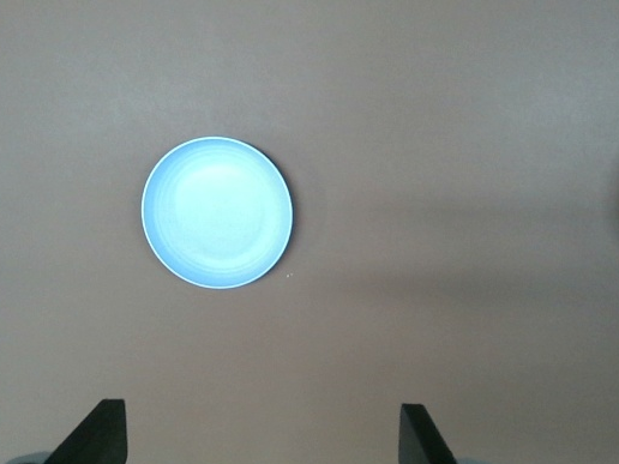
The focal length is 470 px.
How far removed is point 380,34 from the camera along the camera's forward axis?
586mm

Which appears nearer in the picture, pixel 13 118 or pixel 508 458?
pixel 13 118

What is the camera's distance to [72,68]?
60.5cm

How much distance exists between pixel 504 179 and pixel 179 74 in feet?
1.44

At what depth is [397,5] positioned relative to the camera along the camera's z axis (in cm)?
58.0

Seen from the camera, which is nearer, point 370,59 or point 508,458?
point 370,59

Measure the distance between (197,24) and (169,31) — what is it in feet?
0.12

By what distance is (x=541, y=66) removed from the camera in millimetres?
587

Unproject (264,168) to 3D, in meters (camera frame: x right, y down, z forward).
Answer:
(-0.058, -0.081, 0.602)

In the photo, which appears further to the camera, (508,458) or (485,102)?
(508,458)

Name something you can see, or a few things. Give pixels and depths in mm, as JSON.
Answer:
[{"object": "blue plate", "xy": [217, 212], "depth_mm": 624}]

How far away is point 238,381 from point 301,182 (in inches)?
12.01

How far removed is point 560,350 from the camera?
25.45 inches

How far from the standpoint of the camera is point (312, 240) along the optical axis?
24.87 inches

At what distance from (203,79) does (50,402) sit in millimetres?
535

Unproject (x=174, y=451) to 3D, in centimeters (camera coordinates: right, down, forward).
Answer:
(-20.9, 34.0, 69.4)

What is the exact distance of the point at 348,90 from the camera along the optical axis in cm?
59.9

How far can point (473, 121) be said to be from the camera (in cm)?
60.0
